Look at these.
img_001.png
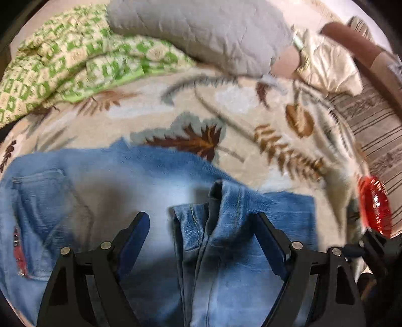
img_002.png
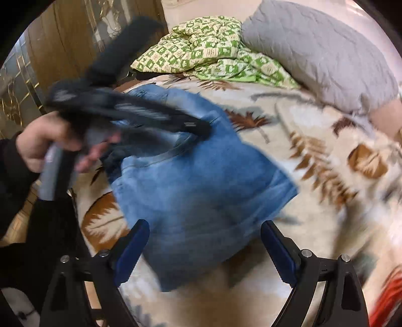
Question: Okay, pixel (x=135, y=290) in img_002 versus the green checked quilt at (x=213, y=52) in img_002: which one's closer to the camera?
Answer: Pixel (x=135, y=290) in img_002, by the look of it.

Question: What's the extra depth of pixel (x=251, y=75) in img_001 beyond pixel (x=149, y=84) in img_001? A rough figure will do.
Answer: by 2 inches

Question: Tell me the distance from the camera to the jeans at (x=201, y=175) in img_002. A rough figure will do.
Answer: Close to 7 inches.

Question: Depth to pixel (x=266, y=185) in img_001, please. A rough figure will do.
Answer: Its depth is about 8 inches.

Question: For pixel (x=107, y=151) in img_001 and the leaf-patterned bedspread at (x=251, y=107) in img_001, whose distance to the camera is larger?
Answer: My answer is the leaf-patterned bedspread at (x=251, y=107) in img_001.

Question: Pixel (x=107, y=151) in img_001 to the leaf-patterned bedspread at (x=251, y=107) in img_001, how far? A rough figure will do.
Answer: It comes to 11 inches.

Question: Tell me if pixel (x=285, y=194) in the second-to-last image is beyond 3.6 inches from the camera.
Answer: Yes.

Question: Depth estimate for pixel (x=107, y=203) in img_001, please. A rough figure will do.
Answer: Looks like 4 inches.

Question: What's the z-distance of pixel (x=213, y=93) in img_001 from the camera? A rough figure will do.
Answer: 11 inches, roughly.

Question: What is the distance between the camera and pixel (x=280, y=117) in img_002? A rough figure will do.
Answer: It's 11 inches away.

